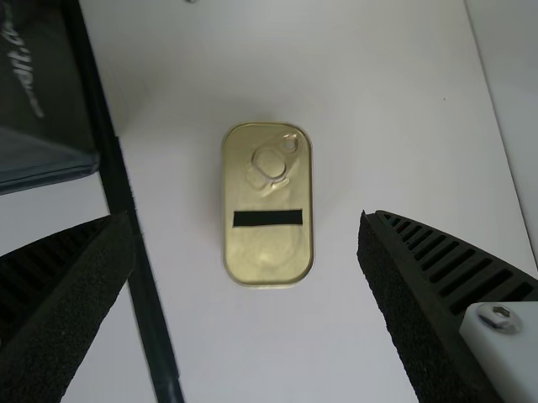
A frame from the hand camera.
Prompt: What is the true length of the gold tin, not its size in pixels (cm)?
Response: 9.6

Prompt: the gold tin how wide
In cm, please.
Response: 5.2

